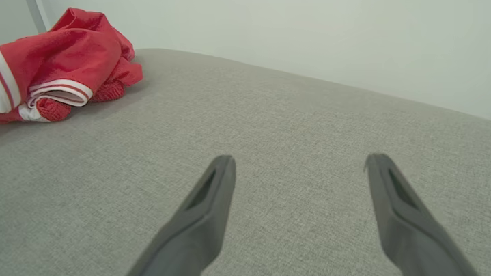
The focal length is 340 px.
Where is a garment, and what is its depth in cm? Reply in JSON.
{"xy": [66, 67], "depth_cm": 36.4}
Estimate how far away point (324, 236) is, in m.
0.231
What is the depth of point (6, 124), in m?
0.370
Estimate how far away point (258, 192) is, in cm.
26.8
